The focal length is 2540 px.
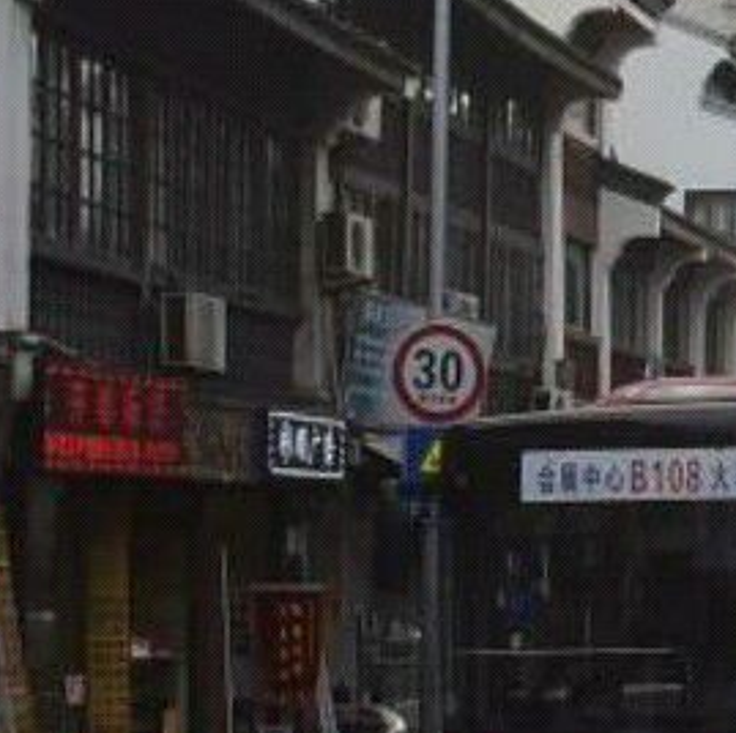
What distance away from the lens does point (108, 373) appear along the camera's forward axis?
1695cm

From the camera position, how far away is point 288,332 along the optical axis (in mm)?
22901

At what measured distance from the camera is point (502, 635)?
1240cm

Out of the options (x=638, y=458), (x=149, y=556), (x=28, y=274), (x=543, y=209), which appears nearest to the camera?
(x=638, y=458)

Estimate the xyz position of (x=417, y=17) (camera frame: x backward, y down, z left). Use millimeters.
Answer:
(-27574, -3790, -535)

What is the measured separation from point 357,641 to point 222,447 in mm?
7158

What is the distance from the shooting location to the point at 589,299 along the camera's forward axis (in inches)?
1457

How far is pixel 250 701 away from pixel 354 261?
4276 mm

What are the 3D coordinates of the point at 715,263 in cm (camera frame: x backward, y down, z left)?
(-4317, -176, -594)

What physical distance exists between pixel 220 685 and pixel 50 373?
5.82 metres

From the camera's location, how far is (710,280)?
145 ft

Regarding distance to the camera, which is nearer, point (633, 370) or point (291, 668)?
point (291, 668)

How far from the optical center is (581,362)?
36.2m

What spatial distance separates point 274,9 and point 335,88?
318cm

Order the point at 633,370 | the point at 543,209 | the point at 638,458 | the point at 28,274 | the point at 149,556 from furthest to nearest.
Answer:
the point at 633,370 → the point at 543,209 → the point at 149,556 → the point at 28,274 → the point at 638,458

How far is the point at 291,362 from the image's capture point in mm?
22932

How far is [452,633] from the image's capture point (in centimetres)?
1259

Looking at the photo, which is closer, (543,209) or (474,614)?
(474,614)

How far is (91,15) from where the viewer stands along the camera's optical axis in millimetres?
18077

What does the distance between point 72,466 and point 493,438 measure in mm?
4374

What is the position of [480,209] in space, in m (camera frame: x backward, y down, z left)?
(-30.45, -1.89, -1.35)

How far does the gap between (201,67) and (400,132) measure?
6.97 metres

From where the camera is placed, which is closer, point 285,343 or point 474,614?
point 474,614
